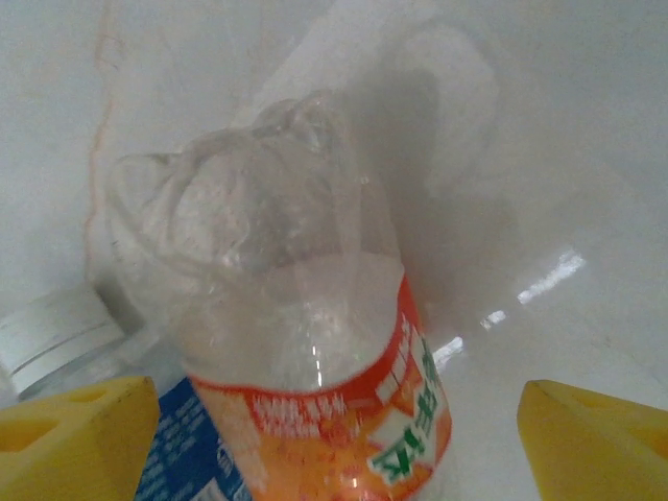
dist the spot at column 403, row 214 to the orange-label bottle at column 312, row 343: 0.061 meters
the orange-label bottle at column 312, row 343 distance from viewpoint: 0.071 meters
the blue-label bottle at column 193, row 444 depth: 0.112 meters
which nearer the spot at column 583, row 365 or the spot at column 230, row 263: the spot at column 230, row 263
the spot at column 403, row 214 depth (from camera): 0.120 meters
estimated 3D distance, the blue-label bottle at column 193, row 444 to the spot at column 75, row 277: 0.073 meters
